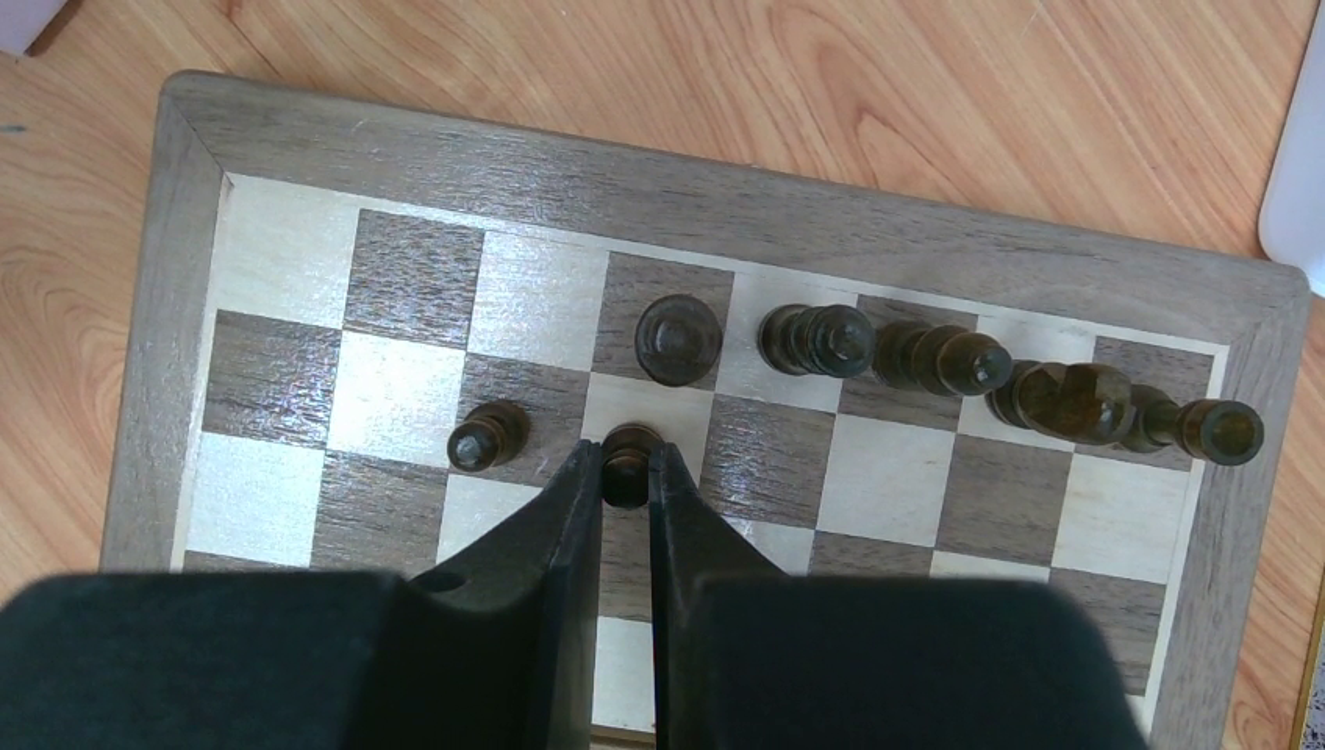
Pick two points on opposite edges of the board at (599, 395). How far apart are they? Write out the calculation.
Real size ≈ 28.5 cm
Endpoints: (135, 318), (1265, 507)
Apparent size = √((1265 − 135)² + (507 − 318)²) = 1146 px
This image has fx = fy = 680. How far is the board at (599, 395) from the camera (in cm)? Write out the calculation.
Distance from the camera = focal length × real size / apparent size = 680 × 28.5 / 1146 = 16.9 cm
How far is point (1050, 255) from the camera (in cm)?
16.5
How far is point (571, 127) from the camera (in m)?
0.18
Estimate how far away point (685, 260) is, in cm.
16.3
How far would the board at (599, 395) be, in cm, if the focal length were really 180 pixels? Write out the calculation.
Distance from the camera = focal length × real size / apparent size = 180 × 28.5 / 1146 = 4.5 cm
